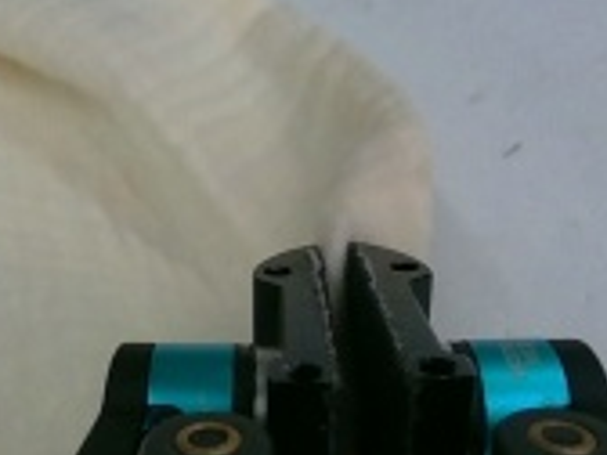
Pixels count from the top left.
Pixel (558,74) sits 17 centimeters from the camera.
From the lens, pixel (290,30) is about 17 centimeters away.
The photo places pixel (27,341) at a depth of 13 centimeters.
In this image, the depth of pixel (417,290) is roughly 10 centimeters.
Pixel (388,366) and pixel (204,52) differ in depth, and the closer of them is pixel (388,366).
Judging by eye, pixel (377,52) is 18 centimeters from the camera.
